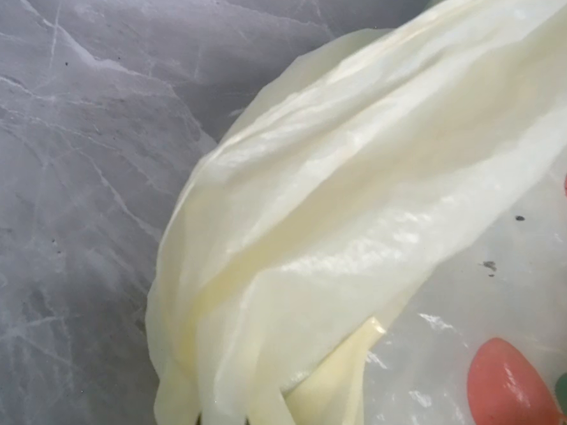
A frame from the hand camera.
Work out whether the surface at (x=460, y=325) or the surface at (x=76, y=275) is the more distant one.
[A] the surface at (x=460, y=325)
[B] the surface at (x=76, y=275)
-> A
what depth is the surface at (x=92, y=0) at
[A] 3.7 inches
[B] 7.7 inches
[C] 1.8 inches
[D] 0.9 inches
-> B
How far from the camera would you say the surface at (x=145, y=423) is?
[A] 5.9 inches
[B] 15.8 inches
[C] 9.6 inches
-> A
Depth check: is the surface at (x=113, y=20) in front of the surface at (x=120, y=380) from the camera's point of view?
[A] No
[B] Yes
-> A
